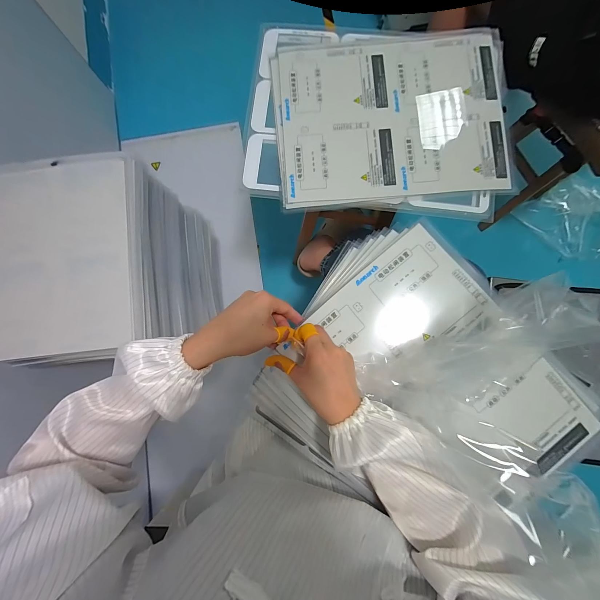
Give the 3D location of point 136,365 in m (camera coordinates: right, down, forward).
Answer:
(-0.158, 0.063, 0.265)

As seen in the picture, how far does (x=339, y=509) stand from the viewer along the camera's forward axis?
30.0 cm

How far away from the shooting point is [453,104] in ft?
1.487

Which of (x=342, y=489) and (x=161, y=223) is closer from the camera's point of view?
(x=342, y=489)

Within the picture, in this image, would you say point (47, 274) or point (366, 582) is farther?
point (47, 274)

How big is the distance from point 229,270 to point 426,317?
902 mm

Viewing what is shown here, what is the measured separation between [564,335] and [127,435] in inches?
16.59

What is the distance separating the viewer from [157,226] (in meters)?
0.636

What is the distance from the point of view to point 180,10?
1571 millimetres

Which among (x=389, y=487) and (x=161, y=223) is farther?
(x=161, y=223)

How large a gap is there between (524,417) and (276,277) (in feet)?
2.845

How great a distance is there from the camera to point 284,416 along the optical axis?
40.7cm

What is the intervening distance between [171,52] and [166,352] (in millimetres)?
2185

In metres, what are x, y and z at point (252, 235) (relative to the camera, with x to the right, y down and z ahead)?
(-0.198, -0.271, 1.150)

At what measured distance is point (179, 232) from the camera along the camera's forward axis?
0.744 meters

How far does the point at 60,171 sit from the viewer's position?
1.852 ft

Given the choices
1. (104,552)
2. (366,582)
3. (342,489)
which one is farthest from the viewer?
(342,489)

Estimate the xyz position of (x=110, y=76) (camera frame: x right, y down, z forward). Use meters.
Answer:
(-0.859, -1.012, 1.242)

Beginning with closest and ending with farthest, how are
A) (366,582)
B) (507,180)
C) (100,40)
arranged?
1. (366,582)
2. (507,180)
3. (100,40)

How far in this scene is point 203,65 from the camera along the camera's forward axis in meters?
1.812

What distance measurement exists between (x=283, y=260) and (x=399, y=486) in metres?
0.877

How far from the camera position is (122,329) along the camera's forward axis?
0.526 m

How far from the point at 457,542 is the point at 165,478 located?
112.6cm
